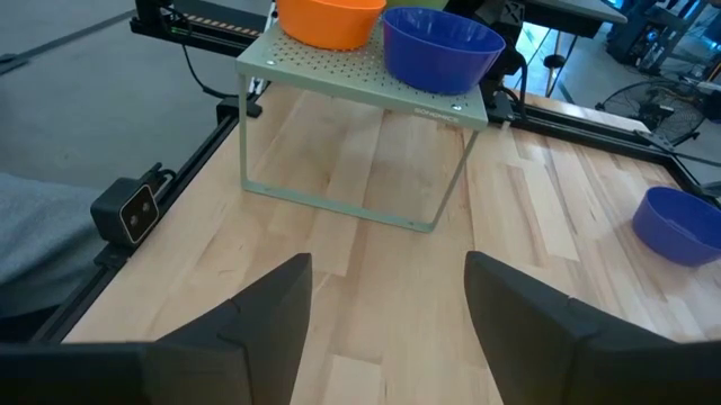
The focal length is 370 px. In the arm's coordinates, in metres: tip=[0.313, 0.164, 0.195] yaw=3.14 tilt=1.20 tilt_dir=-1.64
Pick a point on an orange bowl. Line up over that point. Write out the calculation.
Orange bowl: at (329, 24)
Where the gripper would land: below the image
Offset right in the image ≈ -0.033 m
Offset up in the image ≈ 0.309 m
Image right, in the arm's axes = (cos(yaw), sin(yaw)) = (cos(3.14), sin(3.14)) = (-1.000, 0.002)
Image up, in the arm's axes = (-sin(yaw), cos(yaw)) = (-0.002, -1.000)
Move = offset right × image right + offset up × image up = -0.033 × (-1.000, 0.002) + 0.309 × (-0.002, -1.000) = (0.032, -0.309) m
Target = tip + move = (0.313, 0.164) + (0.032, -0.309) = (0.345, -0.145) m
Distance to move = √(0.032² + (-0.309)²) = 0.311 m
Lined up before moving (within 0.02 m)? 0.311 ≥ 0.02, so no
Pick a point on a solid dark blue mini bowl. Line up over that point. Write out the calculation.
Solid dark blue mini bowl: at (439, 68)
Where the gripper would land: below the image
Offset right in the image ≈ 0.067 m
Offset up in the image ≈ 0.248 m
Image right, in the arm's axes = (cos(yaw), sin(yaw)) = (cos(3.14), sin(3.14)) = (-1.000, 0.002)
Image up, in the arm's axes = (-sin(yaw), cos(yaw)) = (-0.002, -1.000)
Move = offset right × image right + offset up × image up = 0.067 × (-1.000, 0.002) + 0.248 × (-0.002, -1.000) = (-0.067, -0.248) m
Target = tip + move = (0.313, 0.164) + (-0.067, -0.248) = (0.246, -0.084) m
Distance to move = √((-0.067)² + (-0.248)²) = 0.257 m
Lined up before moving (within 0.02 m)? 0.257 ≥ 0.02, so no
